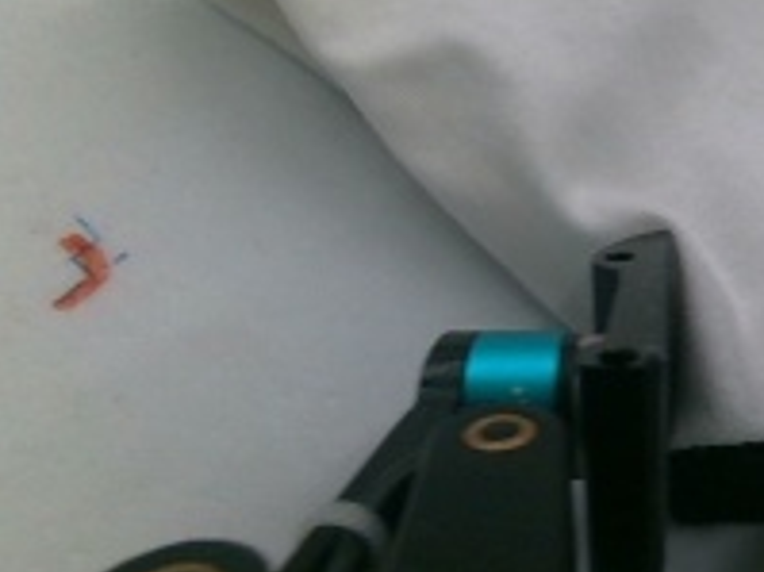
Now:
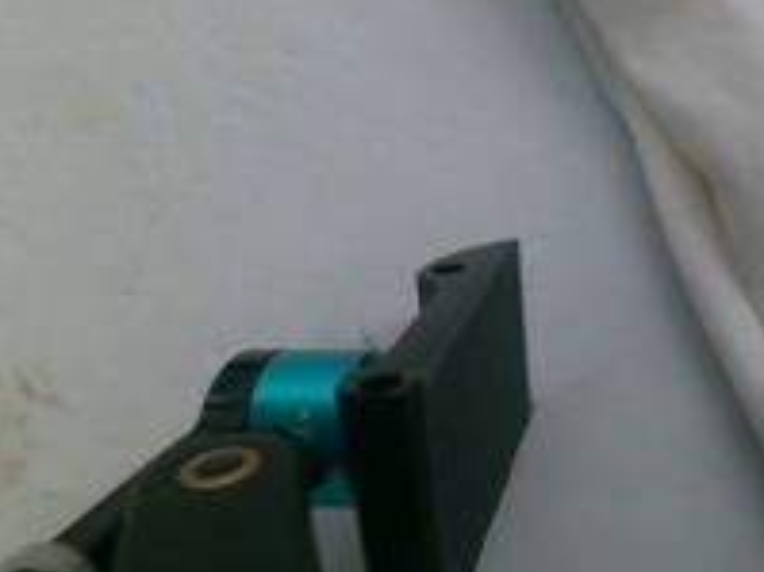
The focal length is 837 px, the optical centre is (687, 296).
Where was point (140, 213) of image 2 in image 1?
out of view
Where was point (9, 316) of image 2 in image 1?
out of view
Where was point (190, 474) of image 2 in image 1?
on the gripper
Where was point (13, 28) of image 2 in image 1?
out of view
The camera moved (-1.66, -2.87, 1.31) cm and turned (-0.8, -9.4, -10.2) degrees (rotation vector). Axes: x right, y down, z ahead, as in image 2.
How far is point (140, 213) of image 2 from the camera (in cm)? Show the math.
In image 1: out of view, so can't triangulate
Depth by eye ≈ 11.1 cm
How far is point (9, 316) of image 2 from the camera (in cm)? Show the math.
In image 1: out of view, so can't triangulate
Depth by eye ≈ 10.1 cm
